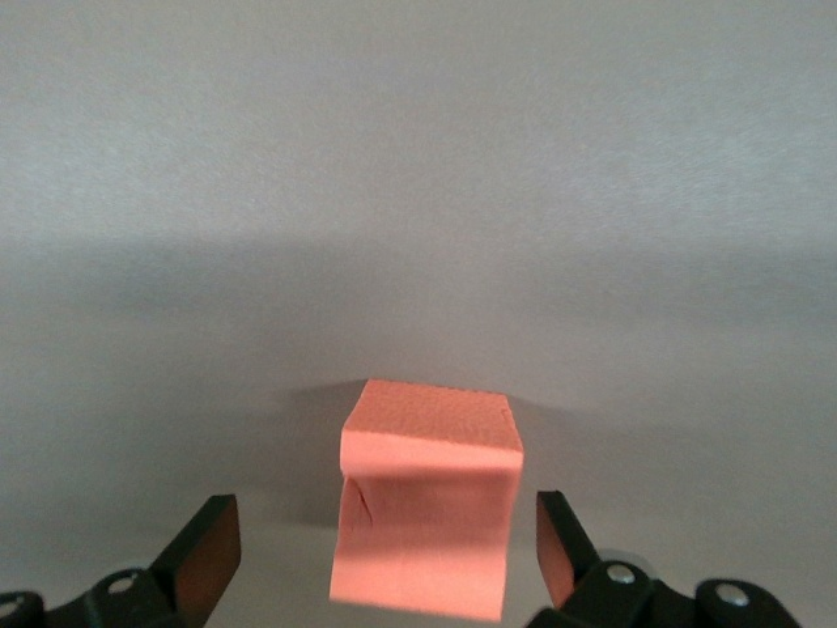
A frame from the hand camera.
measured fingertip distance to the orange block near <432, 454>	2.7cm
